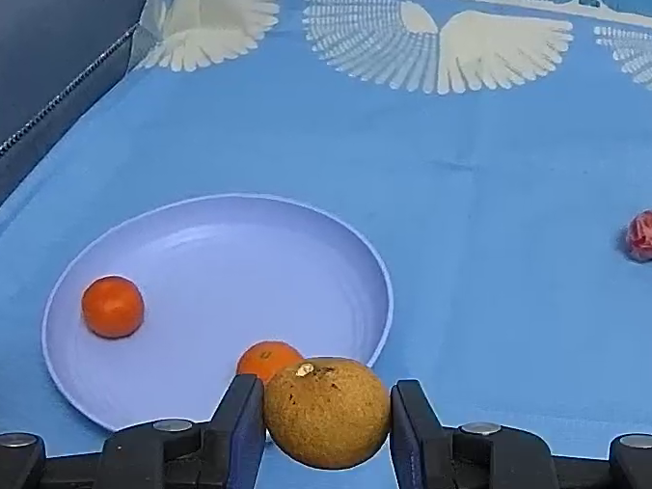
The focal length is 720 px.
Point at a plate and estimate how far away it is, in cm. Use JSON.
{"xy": [237, 255], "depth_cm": 45.8}
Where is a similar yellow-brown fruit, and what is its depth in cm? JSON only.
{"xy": [326, 411], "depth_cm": 13.0}
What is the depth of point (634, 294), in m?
0.42
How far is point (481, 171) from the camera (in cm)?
52.8
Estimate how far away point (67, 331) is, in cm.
39.8
